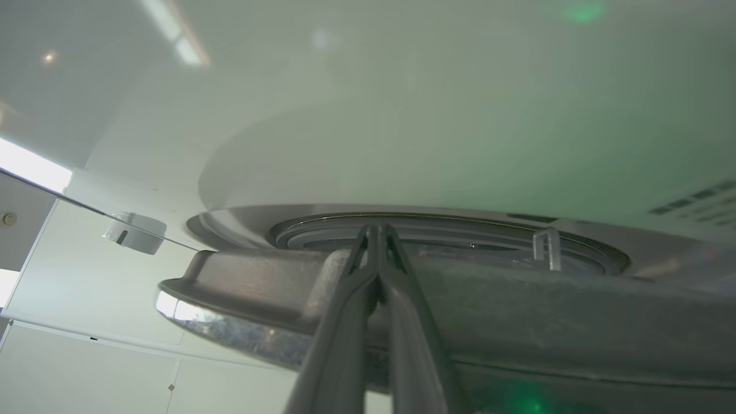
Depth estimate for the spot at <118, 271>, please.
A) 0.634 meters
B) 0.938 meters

B

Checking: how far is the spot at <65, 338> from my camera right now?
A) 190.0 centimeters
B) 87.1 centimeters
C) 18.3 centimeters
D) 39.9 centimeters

B

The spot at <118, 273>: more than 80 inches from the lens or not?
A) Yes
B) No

B

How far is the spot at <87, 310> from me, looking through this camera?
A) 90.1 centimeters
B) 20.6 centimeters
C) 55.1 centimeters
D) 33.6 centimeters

A

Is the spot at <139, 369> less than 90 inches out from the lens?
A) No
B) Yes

B

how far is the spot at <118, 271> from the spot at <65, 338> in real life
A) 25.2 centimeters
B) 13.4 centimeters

A

